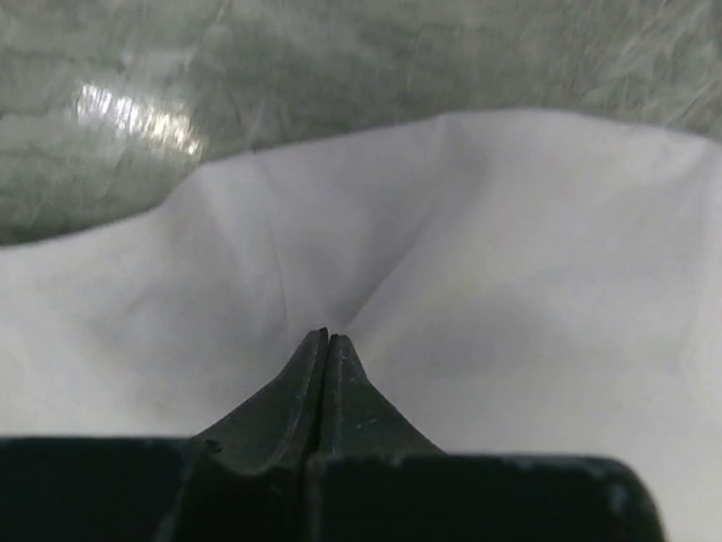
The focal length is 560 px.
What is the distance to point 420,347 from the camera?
17.0cm

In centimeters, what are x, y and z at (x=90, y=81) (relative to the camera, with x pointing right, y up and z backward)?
(-6.6, 4.6, -13.5)

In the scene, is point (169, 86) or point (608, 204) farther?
point (608, 204)

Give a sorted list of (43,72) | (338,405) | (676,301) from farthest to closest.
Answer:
(676,301)
(43,72)
(338,405)

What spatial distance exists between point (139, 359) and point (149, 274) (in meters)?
0.025

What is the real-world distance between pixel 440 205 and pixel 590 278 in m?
0.054

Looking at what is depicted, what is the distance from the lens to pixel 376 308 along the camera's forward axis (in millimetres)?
165

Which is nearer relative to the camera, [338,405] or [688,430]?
[338,405]

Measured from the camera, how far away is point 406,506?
0.031 metres

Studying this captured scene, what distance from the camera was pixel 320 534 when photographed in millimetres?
31

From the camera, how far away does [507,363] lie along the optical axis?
0.178 m

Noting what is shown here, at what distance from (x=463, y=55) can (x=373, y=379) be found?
0.313 feet

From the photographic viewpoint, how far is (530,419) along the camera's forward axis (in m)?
0.185

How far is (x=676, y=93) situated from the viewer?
165 millimetres

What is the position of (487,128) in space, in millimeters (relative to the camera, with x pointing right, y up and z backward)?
(35, 39, -156)

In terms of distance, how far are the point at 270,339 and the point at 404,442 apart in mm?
88

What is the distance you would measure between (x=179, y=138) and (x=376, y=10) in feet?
0.196

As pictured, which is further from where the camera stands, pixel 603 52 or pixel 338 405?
pixel 603 52

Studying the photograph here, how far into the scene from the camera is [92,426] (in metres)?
0.158

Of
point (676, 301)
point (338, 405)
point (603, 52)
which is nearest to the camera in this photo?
point (338, 405)

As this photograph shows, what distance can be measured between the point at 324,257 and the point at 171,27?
0.070 meters

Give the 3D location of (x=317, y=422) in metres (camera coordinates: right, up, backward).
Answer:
(-0.007, -0.024, -0.088)

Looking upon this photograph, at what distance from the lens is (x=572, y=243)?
0.170m
